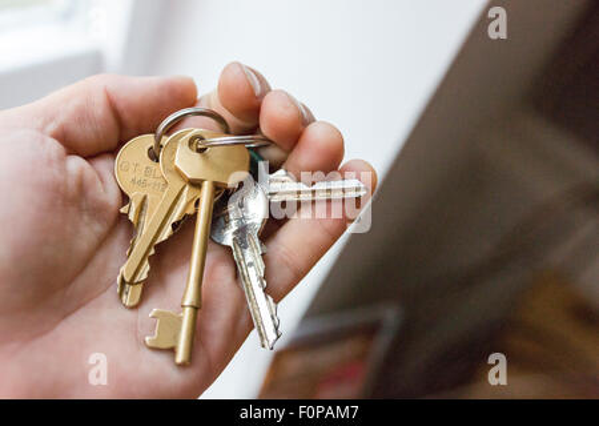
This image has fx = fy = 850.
Q: Along whichever side is longest, how long is the silver key blade near <256, 286>, in m? A rough figure will do. Number only.
A: 0.03
Q: Along whichever side is longest, how long is the metal split ring near <208, 141>, in m? A rough figure will do. Number only.
A: 0.03
Q: Along whichever side is longest, how long is the gold colored key near <206, 181>, in m? A rough figure will do. Number only.
A: 0.06
Q: Estimate the distance that separates the silver key near <248, 230> and the gold colored key near <206, 181>. Give it in m. A rough figure will do. Number only.
A: 0.02
Q: Would the bunch of keys go between two walls 0.14 metres apart? Answer yes or no.
A: yes
Q: Range to the metal split ring near <208, 141>, in m? A rough figure will do. Number only.
A: 0.24
Q: For this image, determine the depth of the bunch of keys. Give it in m. A rough figure will do. Number only.
A: 0.24
